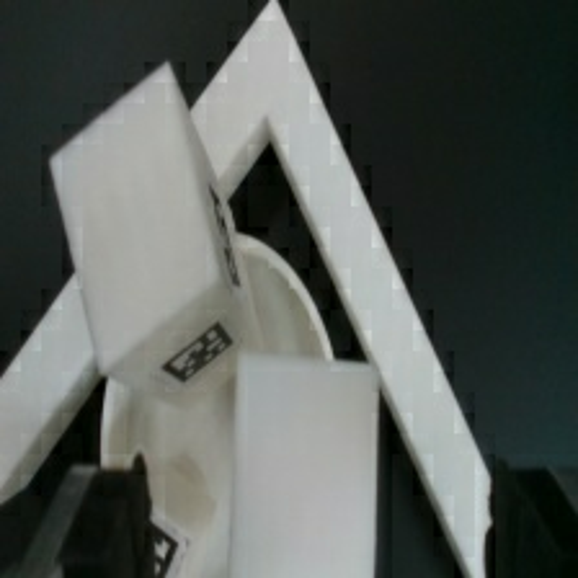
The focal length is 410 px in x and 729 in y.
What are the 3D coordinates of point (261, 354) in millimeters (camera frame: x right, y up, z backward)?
(-8, -10, -100)

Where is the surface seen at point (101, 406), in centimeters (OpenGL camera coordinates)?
(-9.2, -3.3, -19.6)

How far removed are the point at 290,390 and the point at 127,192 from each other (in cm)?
5.2

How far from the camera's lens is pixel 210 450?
0.19m

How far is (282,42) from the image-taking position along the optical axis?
0.17 metres

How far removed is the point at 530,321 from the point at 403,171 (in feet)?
0.24

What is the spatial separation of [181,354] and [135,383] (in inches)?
0.57

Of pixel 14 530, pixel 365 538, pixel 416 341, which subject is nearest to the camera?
pixel 365 538

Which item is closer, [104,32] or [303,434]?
[303,434]

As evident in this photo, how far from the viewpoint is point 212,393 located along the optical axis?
0.620 ft

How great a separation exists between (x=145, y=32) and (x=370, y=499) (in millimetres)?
167

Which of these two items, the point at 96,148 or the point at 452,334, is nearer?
the point at 96,148

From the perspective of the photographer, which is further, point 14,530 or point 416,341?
point 14,530

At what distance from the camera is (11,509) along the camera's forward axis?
0.643ft

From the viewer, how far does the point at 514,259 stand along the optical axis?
0.648 feet

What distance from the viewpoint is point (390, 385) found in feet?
0.55

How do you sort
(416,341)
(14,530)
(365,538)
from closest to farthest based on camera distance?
(365,538)
(416,341)
(14,530)

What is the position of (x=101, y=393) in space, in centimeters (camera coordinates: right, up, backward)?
(-9.2, -2.9, -19.6)

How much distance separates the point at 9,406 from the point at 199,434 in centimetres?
7.7

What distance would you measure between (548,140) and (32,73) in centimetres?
25.1

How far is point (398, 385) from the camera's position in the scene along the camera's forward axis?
167 mm

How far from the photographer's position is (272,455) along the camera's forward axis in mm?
99

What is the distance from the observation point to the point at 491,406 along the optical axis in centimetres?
19.6
